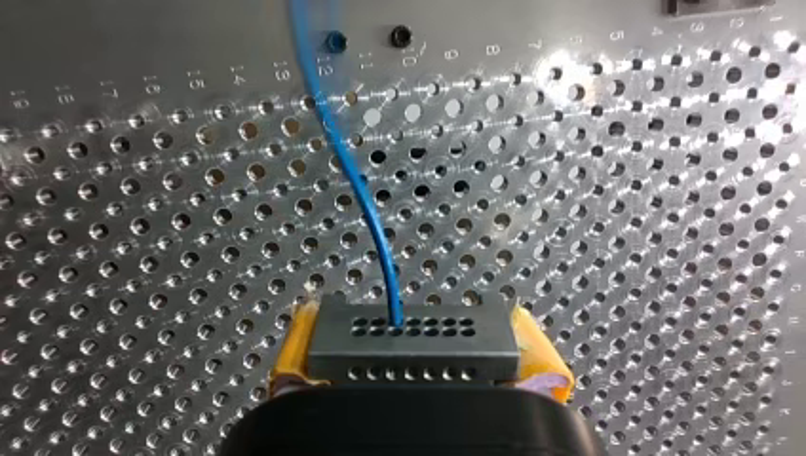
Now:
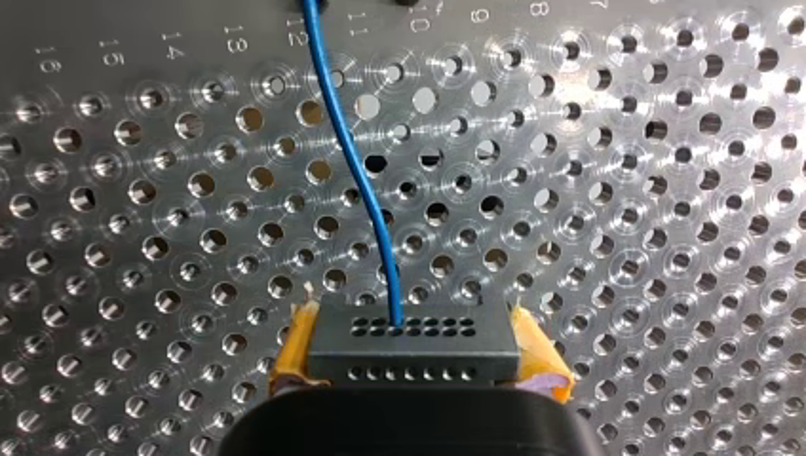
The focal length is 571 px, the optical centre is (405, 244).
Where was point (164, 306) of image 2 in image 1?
[227, 259]
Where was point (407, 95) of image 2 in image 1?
[401, 110]
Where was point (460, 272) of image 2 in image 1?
[439, 236]
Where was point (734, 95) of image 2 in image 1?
[634, 110]
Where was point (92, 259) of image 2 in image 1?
[176, 225]
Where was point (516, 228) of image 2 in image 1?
[478, 205]
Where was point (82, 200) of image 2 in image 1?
[170, 183]
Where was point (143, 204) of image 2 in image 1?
[214, 185]
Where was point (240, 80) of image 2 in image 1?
[283, 99]
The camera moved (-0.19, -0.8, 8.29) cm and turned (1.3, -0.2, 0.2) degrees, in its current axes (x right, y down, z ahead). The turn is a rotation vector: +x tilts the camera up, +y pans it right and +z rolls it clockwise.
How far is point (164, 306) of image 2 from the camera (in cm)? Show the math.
In image 1: (227, 259)
Lens distortion: small
With the camera's turn undone = (227, 259) rotated by (-1.3, 0.2, -0.2) degrees = (229, 273)
Shift in x = 229 - 164 = 65 px
Pixels from centre = 229 - 405 = -176 px
Depth = (focal length · move right - pixels from centre · move ahead) / shift = (571 · (-0.19) - (-176) · 8.29) / 65 = (-108.49 - (-1459.04)) / 65 = 1350.55 / 65 = 20.8 cm
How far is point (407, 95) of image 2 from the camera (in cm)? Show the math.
In image 1: (401, 110)
Lens distortion: small
With the camera's turn undone = (401, 110) rotated by (-1.3, 0.2, -0.2) degrees = (403, 124)
Shift in y = 124 - 95 = 29 px
Pixels from centre = 124 - 244 = -120 px
Depth = (focal length · move down - pixels from centre · move ahead) / shift = (571 · (-0.8) - (-120) · 8.29) / 29 = (-456.8 - (-994.8)) / 29 = 538 / 29 = 18.6 cm
